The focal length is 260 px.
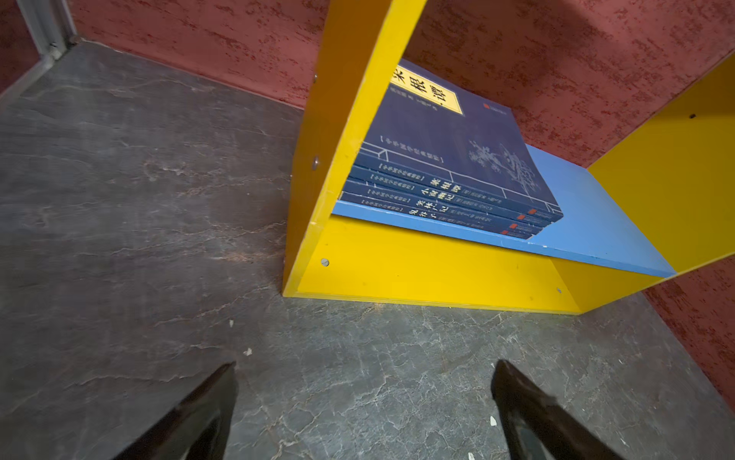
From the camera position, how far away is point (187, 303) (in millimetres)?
231

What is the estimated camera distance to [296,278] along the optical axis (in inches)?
9.55

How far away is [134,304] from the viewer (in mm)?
215

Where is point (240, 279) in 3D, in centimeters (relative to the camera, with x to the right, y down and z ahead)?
(-12.6, 4.8, 26.1)

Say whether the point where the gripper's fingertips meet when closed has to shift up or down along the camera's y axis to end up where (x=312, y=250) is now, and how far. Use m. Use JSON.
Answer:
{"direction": "up", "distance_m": 0.035}

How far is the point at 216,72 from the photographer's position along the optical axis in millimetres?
443

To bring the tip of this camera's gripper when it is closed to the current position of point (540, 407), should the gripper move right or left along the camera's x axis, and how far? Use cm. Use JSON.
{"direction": "right", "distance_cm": 4.9}

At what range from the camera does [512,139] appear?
0.819 feet

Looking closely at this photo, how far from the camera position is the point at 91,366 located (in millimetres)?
185

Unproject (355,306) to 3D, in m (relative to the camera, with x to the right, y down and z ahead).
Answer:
(-0.011, 0.083, 0.295)

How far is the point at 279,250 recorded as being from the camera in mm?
296

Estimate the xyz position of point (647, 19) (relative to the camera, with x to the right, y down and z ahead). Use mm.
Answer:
(523, -361, 477)

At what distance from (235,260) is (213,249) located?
0.02 m

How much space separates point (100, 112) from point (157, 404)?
317 mm

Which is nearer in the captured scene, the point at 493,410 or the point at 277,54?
the point at 493,410

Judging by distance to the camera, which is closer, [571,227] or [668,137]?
[571,227]

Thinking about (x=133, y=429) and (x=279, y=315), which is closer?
(x=133, y=429)

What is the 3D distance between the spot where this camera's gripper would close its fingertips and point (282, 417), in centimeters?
16.5

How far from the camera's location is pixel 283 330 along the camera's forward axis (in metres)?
0.25

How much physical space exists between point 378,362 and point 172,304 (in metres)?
0.20

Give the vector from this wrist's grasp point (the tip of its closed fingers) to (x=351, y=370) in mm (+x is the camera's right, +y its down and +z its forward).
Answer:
(-12, 79, 160)

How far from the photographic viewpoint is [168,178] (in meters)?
0.29

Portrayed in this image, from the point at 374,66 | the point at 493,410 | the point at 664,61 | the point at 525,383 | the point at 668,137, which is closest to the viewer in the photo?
the point at 525,383

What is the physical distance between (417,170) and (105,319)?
0.852ft

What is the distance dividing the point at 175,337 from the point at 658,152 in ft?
2.14

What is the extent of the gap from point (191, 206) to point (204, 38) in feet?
0.96

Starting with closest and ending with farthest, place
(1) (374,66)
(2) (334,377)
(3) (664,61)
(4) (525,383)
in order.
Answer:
(4) (525,383), (1) (374,66), (2) (334,377), (3) (664,61)
